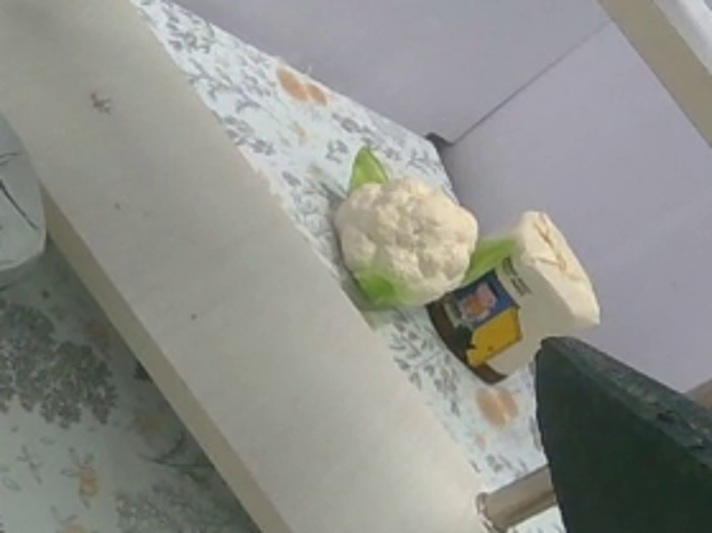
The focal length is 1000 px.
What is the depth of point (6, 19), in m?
0.579
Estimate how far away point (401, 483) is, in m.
0.599
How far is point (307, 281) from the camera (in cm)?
65.0
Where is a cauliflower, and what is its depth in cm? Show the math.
Position in the image: (409, 235)
Edge pixels: (338, 209), (462, 276)
Size in the image = √((462 - 338)² + (276 - 209)²) = 141 px
Actual size ≈ 11.6 cm
Distance from the camera = focal length × actual size / size in the image = 1000 × 11.6 / 141 = 82.3 cm
